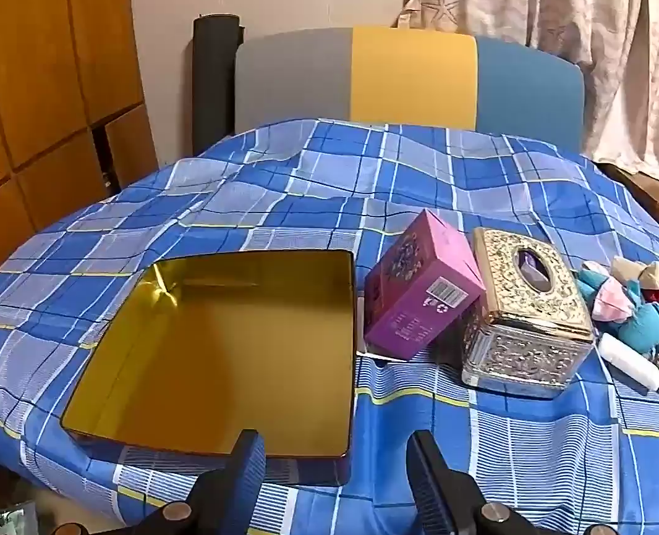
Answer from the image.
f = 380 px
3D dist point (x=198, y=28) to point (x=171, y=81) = 309 mm
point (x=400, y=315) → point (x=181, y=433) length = 237 mm
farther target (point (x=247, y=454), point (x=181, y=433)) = point (x=181, y=433)
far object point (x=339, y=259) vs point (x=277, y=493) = point (x=339, y=259)
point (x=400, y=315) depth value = 345 mm
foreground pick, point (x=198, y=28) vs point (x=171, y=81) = point (x=198, y=28)
